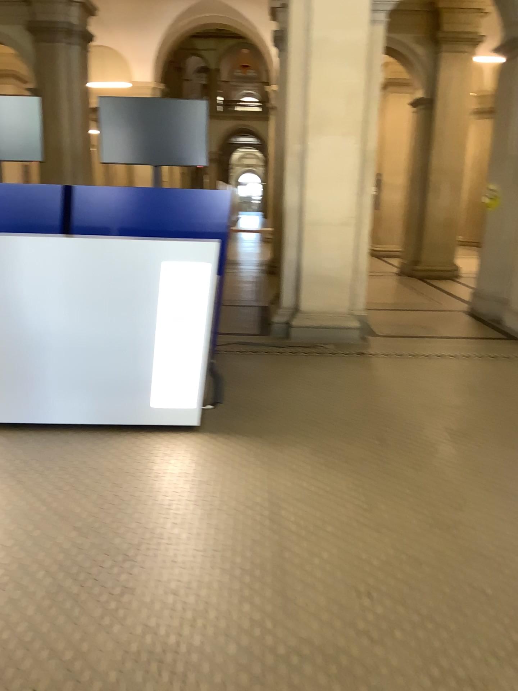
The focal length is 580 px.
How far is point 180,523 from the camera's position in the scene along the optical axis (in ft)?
8.32

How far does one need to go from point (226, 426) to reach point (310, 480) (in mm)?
843

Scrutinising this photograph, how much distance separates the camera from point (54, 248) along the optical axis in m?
3.23

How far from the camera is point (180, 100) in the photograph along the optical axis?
493 cm

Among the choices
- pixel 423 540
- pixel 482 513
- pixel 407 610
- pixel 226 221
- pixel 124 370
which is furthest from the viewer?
pixel 226 221

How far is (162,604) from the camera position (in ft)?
6.68

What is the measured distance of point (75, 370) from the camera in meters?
3.42

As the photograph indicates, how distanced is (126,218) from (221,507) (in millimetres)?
2887

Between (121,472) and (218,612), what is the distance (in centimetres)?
118

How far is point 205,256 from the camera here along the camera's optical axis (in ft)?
10.8

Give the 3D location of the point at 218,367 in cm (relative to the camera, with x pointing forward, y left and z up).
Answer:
(483, 35, -20)

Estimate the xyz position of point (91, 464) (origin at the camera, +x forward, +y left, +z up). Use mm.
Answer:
(3078, 901, -646)

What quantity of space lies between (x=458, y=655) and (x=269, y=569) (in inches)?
28.7

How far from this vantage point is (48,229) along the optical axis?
15.3ft

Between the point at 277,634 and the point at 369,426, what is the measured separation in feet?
6.32

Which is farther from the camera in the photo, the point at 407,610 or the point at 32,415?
the point at 32,415

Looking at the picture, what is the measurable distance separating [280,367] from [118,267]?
1981 millimetres

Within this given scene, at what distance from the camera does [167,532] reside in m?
2.47

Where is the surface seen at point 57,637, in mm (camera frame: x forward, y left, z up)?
(1882, 666, -960)

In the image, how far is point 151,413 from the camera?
351cm

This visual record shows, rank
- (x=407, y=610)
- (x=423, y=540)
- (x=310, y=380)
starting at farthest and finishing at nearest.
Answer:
(x=310, y=380) > (x=423, y=540) > (x=407, y=610)

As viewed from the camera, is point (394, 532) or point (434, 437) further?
point (434, 437)
